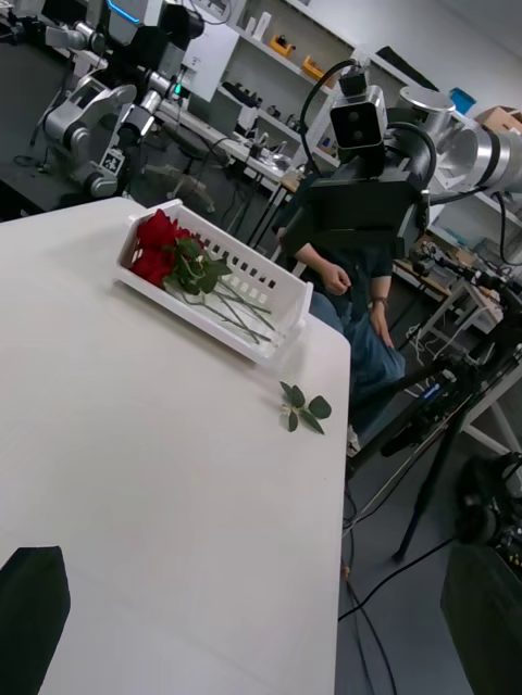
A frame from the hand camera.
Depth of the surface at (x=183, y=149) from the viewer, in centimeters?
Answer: 366.9 cm
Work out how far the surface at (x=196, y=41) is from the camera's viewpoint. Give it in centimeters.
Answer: 258.7 cm
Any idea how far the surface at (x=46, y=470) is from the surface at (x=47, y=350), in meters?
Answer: 0.192 m
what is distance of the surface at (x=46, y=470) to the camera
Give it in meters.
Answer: 0.443 m
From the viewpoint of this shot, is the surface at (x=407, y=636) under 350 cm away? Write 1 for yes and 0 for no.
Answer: 1
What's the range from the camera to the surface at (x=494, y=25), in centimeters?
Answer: 455.0 cm
